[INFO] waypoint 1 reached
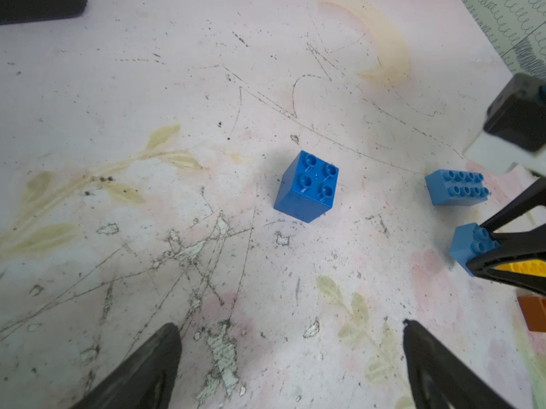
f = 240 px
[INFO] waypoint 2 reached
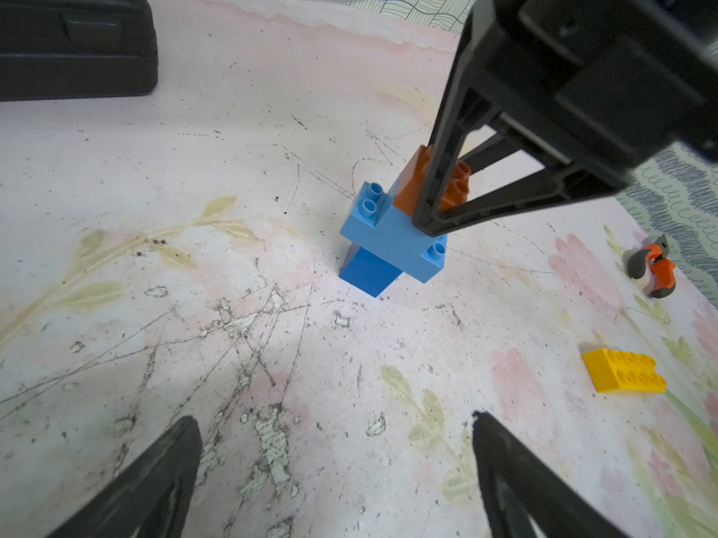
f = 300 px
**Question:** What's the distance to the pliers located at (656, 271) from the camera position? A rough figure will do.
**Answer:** about 44 centimeters

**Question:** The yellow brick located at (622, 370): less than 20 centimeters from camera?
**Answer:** no

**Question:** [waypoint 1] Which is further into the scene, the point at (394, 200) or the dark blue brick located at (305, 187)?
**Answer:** the point at (394, 200)

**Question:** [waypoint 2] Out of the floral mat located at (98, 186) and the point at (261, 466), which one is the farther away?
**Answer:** the floral mat located at (98, 186)

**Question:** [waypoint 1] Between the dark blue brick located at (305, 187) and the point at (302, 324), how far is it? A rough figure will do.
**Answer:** about 9 centimeters

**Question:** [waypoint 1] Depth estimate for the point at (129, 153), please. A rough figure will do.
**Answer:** about 17 centimeters

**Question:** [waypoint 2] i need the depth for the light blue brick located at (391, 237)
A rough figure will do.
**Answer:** about 18 centimeters

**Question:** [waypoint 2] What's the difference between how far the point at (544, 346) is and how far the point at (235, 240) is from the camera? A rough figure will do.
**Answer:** about 8 centimeters

